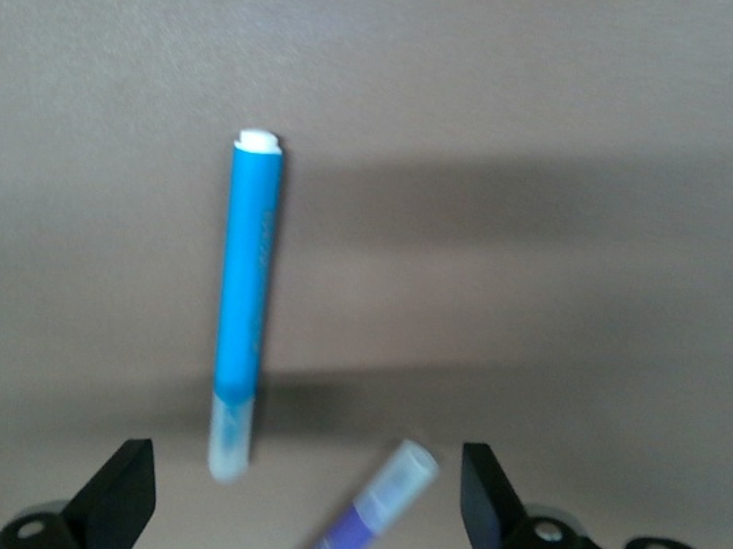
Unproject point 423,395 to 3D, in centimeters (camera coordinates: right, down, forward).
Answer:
(2.2, 4.7, 20.4)

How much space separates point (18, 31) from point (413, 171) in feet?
0.457

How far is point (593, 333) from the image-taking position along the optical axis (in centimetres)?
19.6

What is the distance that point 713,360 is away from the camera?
19.9cm

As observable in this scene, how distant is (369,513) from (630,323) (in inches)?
4.89

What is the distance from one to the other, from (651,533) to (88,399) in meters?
0.236

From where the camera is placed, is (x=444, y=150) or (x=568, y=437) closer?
(x=444, y=150)

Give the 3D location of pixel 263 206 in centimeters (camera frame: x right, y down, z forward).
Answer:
(-3.5, -2.3, 17.4)

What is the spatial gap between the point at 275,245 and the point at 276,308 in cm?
2.4

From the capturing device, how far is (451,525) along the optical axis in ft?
0.724

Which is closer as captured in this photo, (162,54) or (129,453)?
(129,453)

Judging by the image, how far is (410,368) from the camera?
0.658 ft

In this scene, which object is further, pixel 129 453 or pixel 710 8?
pixel 710 8

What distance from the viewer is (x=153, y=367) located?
0.201 m

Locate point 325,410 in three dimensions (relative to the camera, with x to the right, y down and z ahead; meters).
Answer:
(-0.016, 0.053, 0.206)

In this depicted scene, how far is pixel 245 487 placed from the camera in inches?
8.53

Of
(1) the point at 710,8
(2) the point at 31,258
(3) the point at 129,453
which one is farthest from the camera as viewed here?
(2) the point at 31,258

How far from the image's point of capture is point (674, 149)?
0.177 m

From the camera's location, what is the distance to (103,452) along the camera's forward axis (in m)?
0.212

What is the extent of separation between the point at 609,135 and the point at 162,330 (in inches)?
6.84

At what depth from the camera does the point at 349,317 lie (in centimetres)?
19.5

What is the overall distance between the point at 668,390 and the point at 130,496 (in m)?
0.189

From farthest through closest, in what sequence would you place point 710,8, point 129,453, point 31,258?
point 31,258 > point 710,8 > point 129,453
